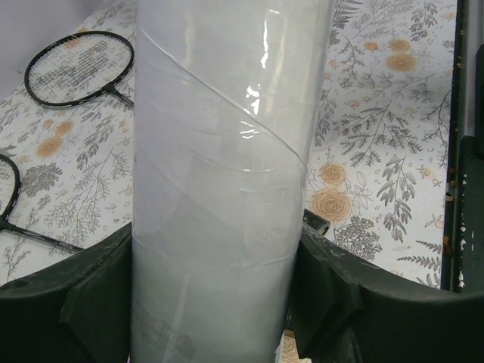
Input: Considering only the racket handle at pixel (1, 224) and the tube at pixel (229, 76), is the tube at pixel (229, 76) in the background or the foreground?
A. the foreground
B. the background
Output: A. the foreground
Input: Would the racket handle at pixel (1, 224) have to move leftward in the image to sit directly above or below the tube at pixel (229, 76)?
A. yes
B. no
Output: B. no
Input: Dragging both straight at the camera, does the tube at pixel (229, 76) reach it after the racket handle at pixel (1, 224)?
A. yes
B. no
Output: B. no
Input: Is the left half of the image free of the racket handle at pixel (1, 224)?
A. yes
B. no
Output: B. no
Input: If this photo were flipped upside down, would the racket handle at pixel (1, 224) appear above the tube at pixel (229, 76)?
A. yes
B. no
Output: A. yes
